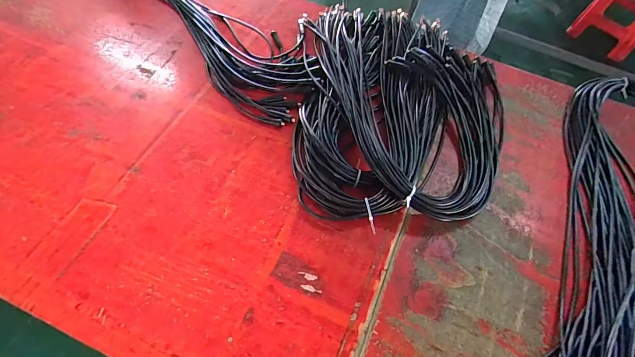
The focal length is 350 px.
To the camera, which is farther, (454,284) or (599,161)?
(599,161)

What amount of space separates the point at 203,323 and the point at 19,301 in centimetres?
38.3

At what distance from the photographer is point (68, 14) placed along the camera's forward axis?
3.819ft

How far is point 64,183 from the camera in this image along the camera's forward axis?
89.3 cm

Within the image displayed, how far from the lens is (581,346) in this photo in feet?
2.335

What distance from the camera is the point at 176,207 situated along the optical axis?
87.3 cm

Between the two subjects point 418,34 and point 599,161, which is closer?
point 599,161

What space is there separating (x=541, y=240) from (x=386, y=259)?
0.406m

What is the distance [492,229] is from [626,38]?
1.567 metres

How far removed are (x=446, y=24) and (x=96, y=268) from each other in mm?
1531

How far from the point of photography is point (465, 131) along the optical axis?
970 mm

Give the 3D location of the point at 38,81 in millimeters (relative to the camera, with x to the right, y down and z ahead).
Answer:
(-820, -286, 1048)

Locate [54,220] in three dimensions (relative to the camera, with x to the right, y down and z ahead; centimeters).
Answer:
(-62.5, 10.1, 84.7)

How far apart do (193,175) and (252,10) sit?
0.647 m

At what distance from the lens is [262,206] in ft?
2.903

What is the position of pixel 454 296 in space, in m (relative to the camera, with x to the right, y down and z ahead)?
(0.315, 0.271, 0.797)

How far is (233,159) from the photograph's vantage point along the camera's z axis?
94.3cm

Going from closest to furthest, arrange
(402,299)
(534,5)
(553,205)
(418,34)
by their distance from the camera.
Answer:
(402,299), (553,205), (418,34), (534,5)

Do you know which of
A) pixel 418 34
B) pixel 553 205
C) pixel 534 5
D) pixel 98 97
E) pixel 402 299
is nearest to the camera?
pixel 402 299

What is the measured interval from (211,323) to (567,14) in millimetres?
2495

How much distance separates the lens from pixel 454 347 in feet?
2.416

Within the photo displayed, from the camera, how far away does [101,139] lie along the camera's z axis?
96.0cm

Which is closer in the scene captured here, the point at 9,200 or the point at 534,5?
the point at 9,200
